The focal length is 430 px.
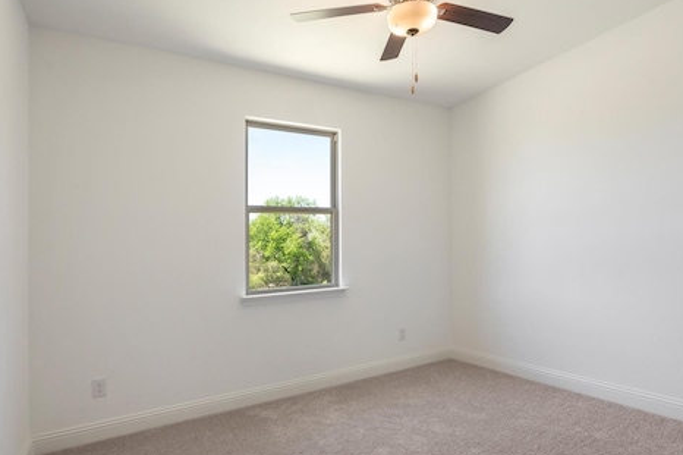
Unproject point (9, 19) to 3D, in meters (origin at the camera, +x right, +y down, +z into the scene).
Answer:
(-1.66, -1.04, 2.33)

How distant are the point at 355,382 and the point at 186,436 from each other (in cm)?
146

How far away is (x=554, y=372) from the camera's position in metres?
3.34

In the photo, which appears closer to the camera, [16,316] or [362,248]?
[16,316]

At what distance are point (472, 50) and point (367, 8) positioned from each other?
1335mm

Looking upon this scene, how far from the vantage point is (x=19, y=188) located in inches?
97.8

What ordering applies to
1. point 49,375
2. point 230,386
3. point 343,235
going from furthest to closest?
1. point 343,235
2. point 230,386
3. point 49,375

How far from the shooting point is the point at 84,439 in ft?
8.76

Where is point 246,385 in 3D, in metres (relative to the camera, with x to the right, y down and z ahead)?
(-0.71, 1.20, 3.23)

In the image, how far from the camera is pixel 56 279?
270cm

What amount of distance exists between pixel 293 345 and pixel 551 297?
7.12 ft

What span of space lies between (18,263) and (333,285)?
216 cm

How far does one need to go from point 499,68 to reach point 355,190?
158 centimetres

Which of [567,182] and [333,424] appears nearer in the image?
[333,424]

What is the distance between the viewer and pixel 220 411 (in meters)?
3.10

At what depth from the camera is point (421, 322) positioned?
4.17 metres

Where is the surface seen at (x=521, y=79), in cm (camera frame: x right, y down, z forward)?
(159, -129, 370)

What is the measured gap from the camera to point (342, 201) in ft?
12.4

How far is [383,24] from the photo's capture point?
2814 mm

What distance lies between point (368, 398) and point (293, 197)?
173cm

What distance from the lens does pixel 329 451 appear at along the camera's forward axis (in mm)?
2425

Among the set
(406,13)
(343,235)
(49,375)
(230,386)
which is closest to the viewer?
(406,13)

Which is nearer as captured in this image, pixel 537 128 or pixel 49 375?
pixel 49 375
